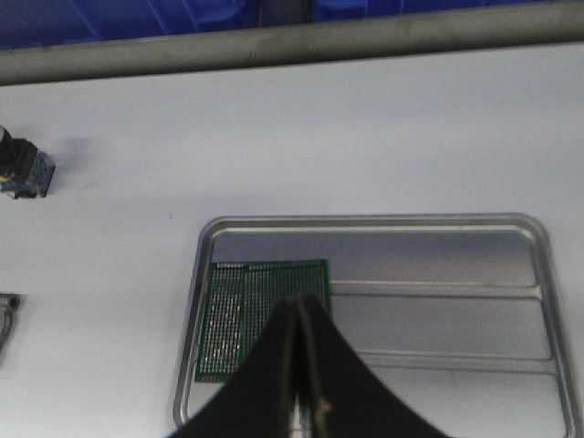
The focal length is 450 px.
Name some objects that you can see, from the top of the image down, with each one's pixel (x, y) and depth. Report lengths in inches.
small metal part: [26, 171], 13.5 in
green perforated board: [240, 298], 11.6 in
small metal part: [9, 303], 12.2 in
gray metal tray: [458, 317], 10.8 in

